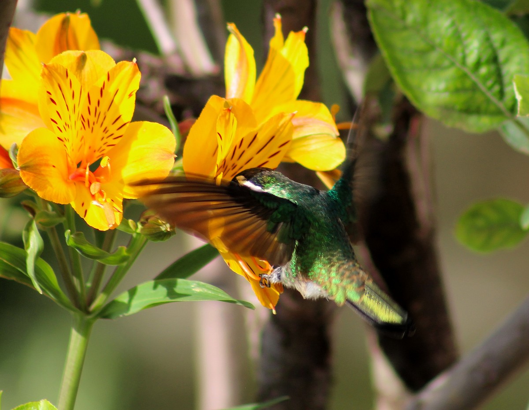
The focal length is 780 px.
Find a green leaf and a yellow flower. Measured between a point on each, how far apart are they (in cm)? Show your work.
Green leaf: pixel (164, 296), depth: about 21.7 cm
Yellow flower: pixel (232, 156), depth: about 23.1 cm
Offset in the image plane: about 4.4 cm
Depth offset = 23.1 - 21.7 = 1.4 cm
Distance = sqrt(offset in the image plane^2 + depth offset^2) = sqrt(4.4^2 + 1.4^2) = 4.6 cm
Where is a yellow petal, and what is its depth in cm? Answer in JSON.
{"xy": [108, 110], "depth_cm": 21.5}
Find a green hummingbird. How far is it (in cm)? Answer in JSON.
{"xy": [284, 232], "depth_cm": 25.2}
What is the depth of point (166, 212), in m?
0.197
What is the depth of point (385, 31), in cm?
27.2
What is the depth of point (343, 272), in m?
0.273
